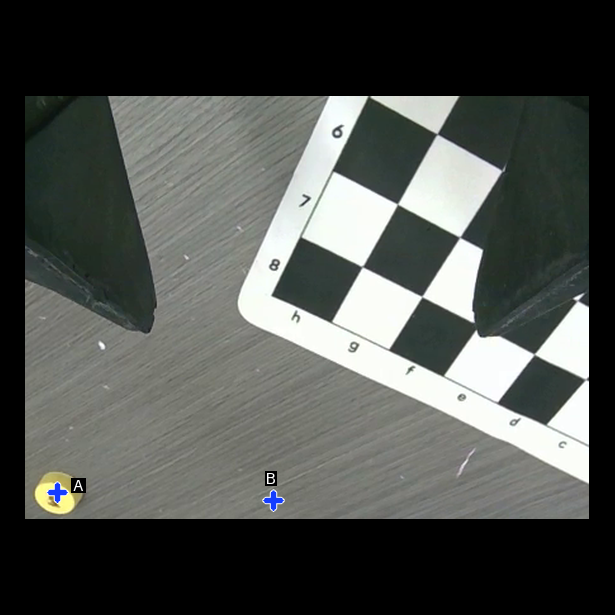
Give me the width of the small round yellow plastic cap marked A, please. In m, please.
About 0.029 m
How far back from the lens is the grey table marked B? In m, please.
About 0.382 m
